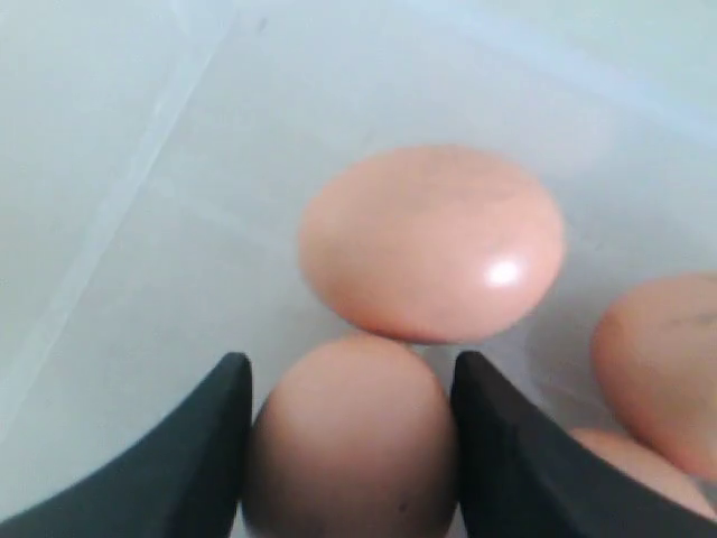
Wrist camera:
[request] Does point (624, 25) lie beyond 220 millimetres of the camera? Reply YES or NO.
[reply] NO
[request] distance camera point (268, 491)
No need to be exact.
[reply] 98 millimetres
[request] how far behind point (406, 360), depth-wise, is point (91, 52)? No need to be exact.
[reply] 58 millimetres
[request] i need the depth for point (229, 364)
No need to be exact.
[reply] 107 millimetres
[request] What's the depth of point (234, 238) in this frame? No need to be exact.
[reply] 158 millimetres
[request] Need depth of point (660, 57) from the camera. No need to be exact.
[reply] 165 millimetres
